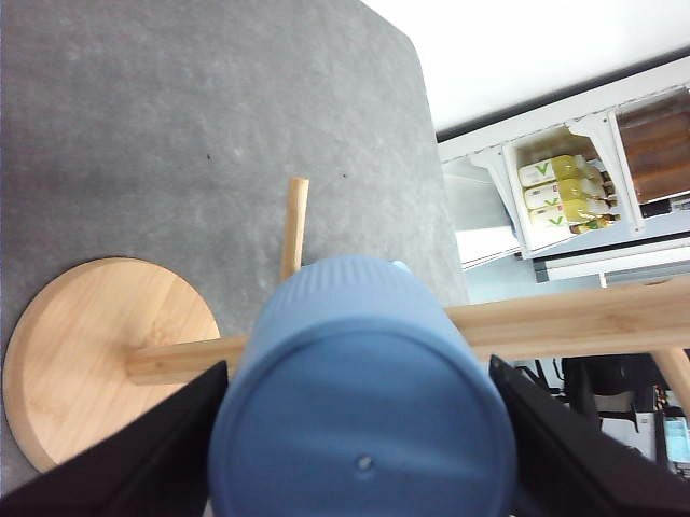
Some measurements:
Point 189,465 lies at roughly 0.097 metres from the camera.
The camera is separated from point 314,69 by 0.620 metres.
When point 138,501 and point 0,256 are compared by camera distance, the farther is point 0,256.
Relative to point 61,321, point 609,169 is further back by 1.148 metres.
Measured point to point, point 189,465 and point 61,321 are 0.244 metres apart.
Relative to the camera, point 219,306 sits at a depth of 0.414 metres.
